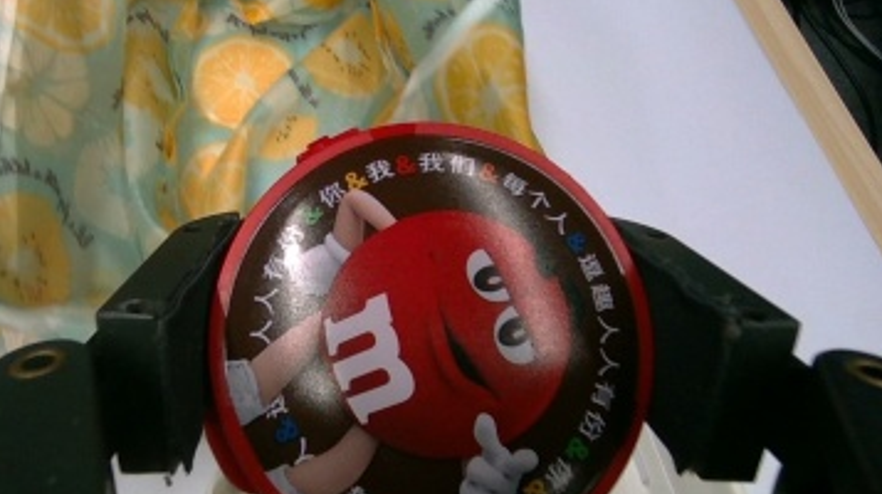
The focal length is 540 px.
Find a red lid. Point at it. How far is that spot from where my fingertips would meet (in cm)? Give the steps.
Where the fingertips would meet: at (404, 238), depth ≈ 11.2 cm
Red lid: at (431, 327), depth ≈ 7.5 cm
Ahead = object depth − fingertip depth = 7.5 − 11.2 = -3.7 cm
Right of the fingertips ≈ 0.1 cm
Down from the fingertips ≈ 1.0 cm
Straight-line distance = √(ahead² + right² + down²) = √((-3.7)² + 0.1² + 1.0²) = 3.8 cm
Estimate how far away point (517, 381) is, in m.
0.075
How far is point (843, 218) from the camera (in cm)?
30.7
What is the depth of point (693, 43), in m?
0.328
